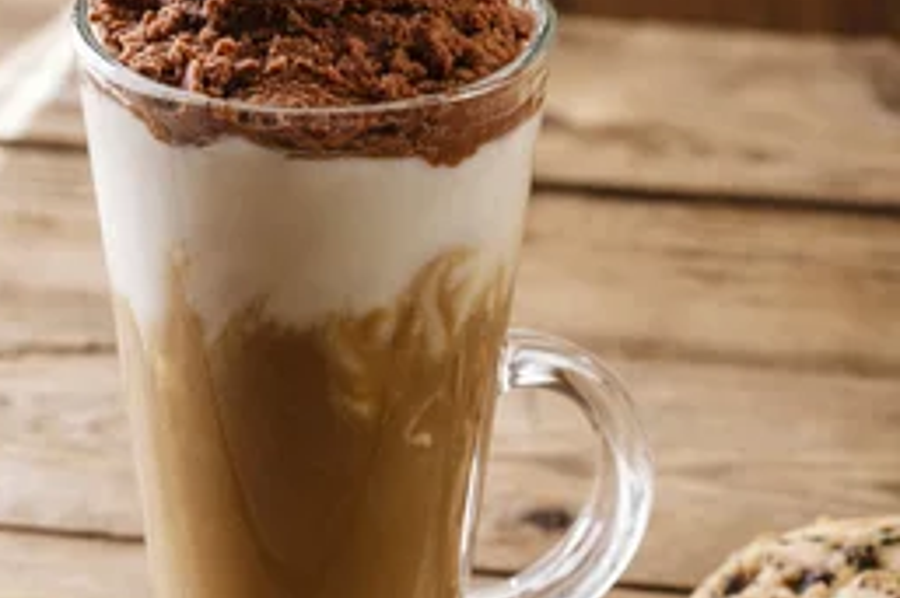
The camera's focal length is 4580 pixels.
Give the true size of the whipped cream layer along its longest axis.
Approximately 70mm.
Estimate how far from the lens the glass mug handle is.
Approximately 824mm.
